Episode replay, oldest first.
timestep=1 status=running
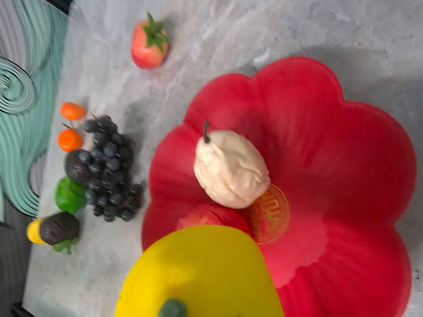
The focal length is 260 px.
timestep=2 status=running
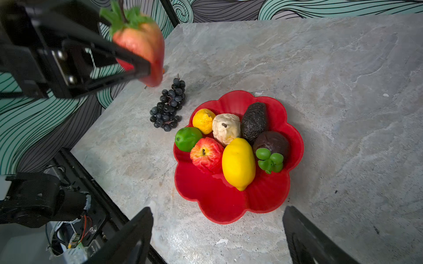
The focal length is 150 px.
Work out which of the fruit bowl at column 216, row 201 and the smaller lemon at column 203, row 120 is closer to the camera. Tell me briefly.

The fruit bowl, by the look of it.

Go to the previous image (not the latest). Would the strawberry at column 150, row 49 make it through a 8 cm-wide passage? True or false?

True

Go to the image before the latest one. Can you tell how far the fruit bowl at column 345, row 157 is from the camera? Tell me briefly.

Estimated at 21.1 cm.

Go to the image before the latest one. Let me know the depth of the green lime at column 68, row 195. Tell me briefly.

I'd estimate 45.2 cm.

